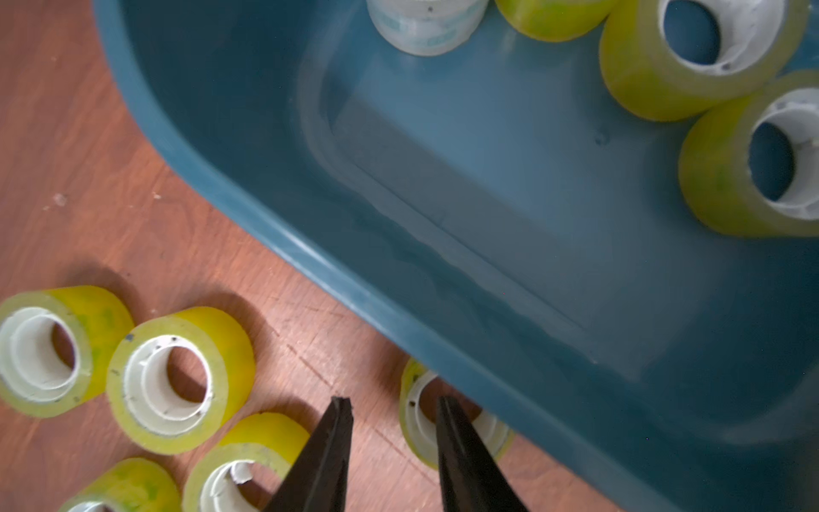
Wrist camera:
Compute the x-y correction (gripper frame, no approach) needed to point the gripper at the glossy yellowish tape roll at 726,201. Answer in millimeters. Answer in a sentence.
In gripper coordinates, pointing the fingers straight at the glossy yellowish tape roll at 726,201 calls for a shift of 106 millimeters to the right and 60 millimeters up.
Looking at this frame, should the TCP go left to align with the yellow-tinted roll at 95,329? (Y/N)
Y
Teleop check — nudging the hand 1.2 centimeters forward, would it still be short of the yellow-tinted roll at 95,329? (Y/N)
Y
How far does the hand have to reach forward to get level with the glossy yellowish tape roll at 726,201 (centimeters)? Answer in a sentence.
The remaining forward travel before the fingers are even with the glossy yellowish tape roll at 726,201 is 2.9 centimeters.
